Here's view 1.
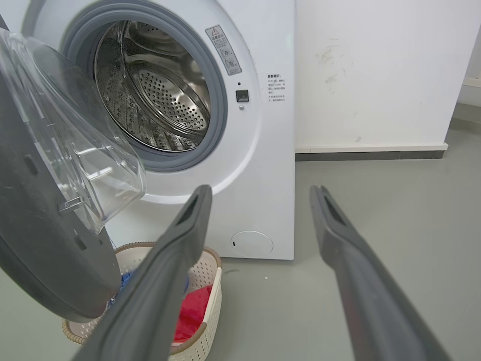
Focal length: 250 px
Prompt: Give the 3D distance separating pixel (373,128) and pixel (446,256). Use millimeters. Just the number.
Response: 572

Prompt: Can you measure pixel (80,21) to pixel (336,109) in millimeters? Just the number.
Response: 882

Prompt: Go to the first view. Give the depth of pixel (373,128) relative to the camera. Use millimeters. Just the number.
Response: 1019

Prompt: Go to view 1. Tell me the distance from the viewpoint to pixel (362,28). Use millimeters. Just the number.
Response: 835

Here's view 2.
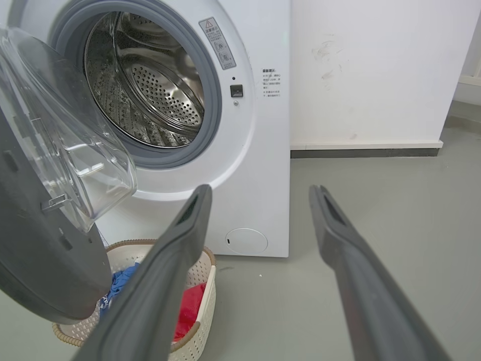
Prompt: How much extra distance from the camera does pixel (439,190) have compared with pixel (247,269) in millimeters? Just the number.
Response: 171

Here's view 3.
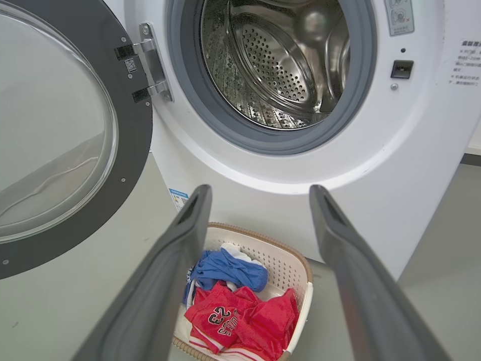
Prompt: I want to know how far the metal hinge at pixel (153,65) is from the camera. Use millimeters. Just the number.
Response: 463

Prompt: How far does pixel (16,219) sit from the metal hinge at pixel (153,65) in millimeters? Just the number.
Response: 347

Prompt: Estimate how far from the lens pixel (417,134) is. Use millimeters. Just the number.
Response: 312

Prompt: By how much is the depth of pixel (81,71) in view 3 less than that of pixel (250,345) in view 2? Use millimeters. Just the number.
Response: 150

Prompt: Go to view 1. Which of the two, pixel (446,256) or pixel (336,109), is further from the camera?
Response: pixel (336,109)

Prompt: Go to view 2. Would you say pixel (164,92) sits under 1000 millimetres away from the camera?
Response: Yes

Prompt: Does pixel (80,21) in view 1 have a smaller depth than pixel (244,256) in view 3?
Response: Yes

